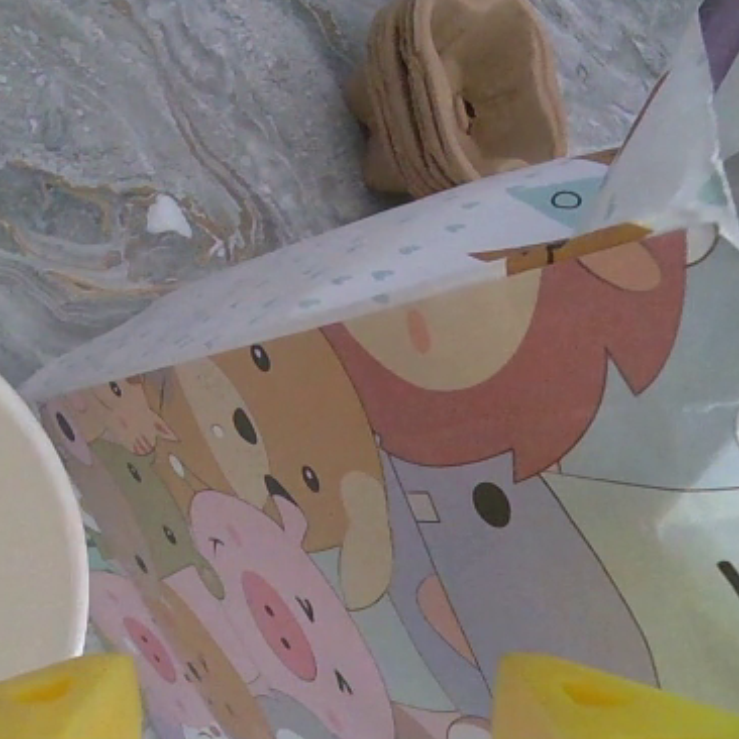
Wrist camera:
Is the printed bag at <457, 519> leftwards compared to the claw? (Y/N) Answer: N
